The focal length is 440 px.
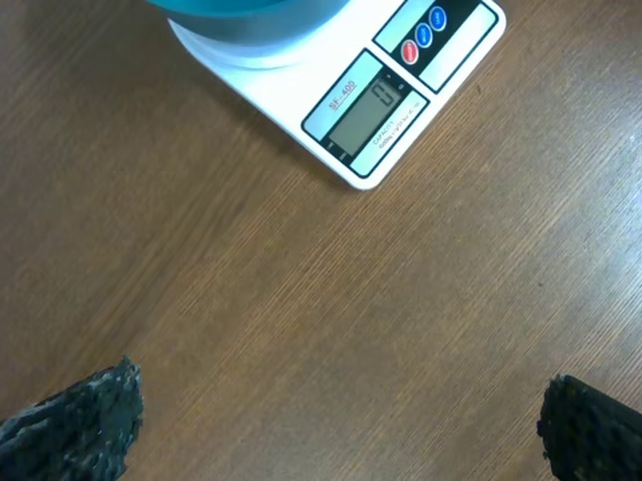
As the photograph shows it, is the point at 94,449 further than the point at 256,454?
No

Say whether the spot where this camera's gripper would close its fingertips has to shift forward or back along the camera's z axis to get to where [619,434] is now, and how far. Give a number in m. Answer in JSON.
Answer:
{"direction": "back", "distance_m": 0.025}

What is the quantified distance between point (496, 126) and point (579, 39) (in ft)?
0.28

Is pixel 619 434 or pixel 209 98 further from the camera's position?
pixel 209 98

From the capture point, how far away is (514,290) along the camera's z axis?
27.7cm

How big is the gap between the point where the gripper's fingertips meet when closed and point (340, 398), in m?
0.20

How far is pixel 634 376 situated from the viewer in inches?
10.35

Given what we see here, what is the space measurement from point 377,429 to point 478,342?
0.285ft

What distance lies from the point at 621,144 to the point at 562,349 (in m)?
0.14

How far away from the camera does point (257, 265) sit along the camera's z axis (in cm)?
30.1

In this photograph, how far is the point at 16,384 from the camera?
317mm

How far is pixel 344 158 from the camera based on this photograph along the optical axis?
282 millimetres

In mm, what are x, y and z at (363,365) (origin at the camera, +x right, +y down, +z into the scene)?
(28, 83, 286)

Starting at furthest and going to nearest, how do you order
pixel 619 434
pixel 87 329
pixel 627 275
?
1. pixel 87 329
2. pixel 627 275
3. pixel 619 434

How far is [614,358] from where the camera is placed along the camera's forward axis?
0.27 m

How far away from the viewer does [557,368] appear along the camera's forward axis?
0.27 metres

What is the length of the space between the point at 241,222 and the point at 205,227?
0.03 metres

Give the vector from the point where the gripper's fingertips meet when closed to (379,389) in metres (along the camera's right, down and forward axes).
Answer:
(0.033, 0.064, 0.188)

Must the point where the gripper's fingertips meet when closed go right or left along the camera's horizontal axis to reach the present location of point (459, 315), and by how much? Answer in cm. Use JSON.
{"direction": "right", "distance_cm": 8.6}

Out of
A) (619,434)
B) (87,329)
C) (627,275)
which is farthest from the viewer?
(87,329)

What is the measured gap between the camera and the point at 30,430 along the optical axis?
0.222ft

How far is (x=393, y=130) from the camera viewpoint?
0.921ft

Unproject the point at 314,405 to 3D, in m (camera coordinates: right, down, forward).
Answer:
(-0.004, 0.109, 0.288)

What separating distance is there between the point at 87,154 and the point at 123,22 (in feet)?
0.34

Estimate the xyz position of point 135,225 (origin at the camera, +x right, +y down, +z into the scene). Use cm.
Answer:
(-13.1, -1.1, 31.6)

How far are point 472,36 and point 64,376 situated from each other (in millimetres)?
362

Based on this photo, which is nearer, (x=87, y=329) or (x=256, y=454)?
(x=256, y=454)
